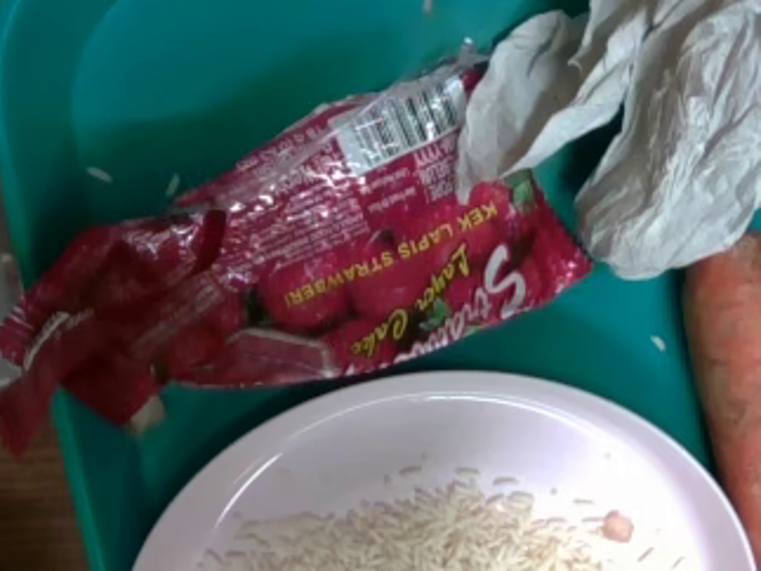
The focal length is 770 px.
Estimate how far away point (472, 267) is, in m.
0.185
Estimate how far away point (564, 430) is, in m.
0.213
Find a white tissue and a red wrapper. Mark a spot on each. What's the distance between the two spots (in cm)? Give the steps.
White tissue: at (698, 48), depth ≈ 13.8 cm
Red wrapper: at (314, 270), depth ≈ 18.2 cm
Difference across the image ≈ 8.5 cm
Depth difference = 18.2 − 13.8 = 4.4 cm
Distance = √(difference across the image² + depth difference²) = √(8.5² + 4.4²) = 9.6 cm
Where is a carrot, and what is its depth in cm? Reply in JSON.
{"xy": [745, 336], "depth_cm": 19.3}
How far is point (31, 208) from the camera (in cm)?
17.7
